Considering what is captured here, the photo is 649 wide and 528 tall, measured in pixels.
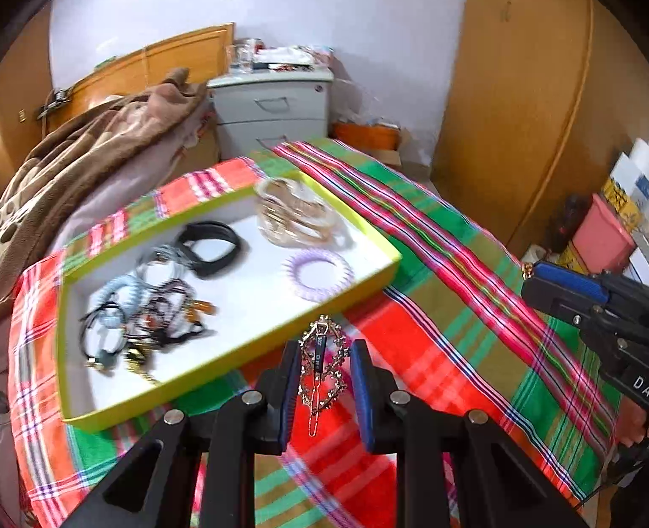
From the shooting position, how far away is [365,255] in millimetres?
228

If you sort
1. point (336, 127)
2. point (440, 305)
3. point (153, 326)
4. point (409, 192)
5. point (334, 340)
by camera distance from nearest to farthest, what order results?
point (334, 340) < point (153, 326) < point (440, 305) < point (409, 192) < point (336, 127)

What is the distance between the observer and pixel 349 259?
228 mm

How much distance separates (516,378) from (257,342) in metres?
0.202

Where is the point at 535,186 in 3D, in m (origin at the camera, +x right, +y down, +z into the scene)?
(0.616, -0.238, 0.553)

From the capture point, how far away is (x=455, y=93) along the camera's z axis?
3.105 ft

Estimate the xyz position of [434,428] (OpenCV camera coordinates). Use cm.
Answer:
(3.2, 4.7, 5.9)

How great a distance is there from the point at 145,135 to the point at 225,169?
41.7 cm

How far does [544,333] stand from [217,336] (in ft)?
0.971

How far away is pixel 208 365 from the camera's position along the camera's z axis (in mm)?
129

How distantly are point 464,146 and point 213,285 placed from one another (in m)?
1.157

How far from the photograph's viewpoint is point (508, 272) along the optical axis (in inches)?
9.16

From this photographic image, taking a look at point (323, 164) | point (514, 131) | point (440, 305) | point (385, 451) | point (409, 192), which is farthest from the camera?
point (514, 131)

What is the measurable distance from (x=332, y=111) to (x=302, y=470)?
1164mm

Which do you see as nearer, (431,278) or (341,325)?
(341,325)

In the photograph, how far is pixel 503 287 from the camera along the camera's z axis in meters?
0.219

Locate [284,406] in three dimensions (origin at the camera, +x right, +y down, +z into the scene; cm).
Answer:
(-1.3, 4.6, 7.5)

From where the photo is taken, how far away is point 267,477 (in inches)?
4.36

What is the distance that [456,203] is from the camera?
106.4cm

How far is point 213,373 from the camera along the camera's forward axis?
140mm

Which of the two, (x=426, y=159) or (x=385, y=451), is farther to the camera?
(x=426, y=159)

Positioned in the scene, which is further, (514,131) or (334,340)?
(514,131)

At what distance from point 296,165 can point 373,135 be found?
855mm
